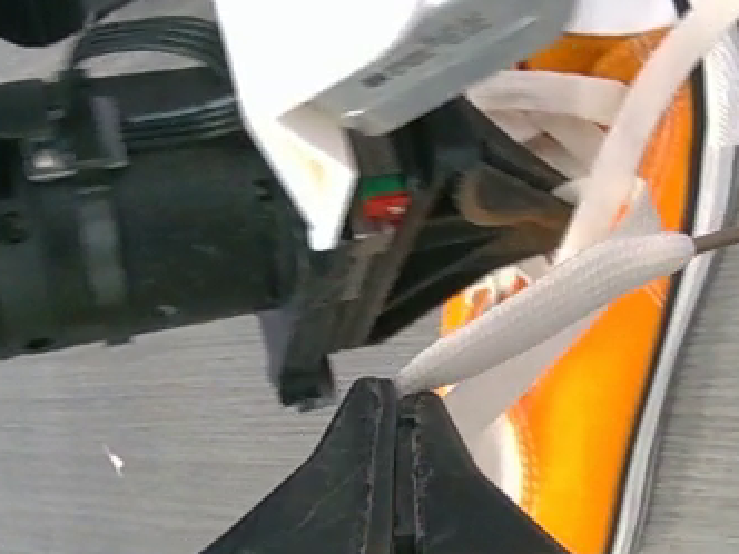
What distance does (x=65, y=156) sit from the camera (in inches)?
7.31

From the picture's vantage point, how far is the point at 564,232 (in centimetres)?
27.4

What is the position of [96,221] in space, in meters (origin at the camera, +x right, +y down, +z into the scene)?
(-0.052, -0.011, 0.187)

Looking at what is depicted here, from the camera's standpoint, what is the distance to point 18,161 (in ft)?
0.606

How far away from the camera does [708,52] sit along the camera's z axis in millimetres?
270

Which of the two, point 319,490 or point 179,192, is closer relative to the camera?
point 319,490

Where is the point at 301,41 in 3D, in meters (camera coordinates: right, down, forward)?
(-0.009, -0.033, 0.136)

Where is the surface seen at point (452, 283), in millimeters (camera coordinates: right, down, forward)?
(24, 2, 272)

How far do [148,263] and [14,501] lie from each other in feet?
1.671

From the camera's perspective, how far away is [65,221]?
0.186m

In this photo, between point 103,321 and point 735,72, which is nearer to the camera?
point 103,321

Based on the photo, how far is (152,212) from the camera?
19.0 centimetres

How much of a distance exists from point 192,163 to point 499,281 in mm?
154

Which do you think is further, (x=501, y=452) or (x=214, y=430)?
(x=214, y=430)

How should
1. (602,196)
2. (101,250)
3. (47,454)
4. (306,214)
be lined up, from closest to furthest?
(306,214)
(101,250)
(602,196)
(47,454)

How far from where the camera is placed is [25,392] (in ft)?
2.011

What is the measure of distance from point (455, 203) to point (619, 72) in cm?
9.9

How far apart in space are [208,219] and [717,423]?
0.198 metres

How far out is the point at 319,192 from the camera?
0.166 meters

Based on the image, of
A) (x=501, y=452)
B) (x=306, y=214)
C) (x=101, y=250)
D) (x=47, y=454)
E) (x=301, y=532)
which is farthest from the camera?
(x=47, y=454)

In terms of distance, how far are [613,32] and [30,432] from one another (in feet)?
1.551

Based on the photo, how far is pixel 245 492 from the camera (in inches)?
18.92
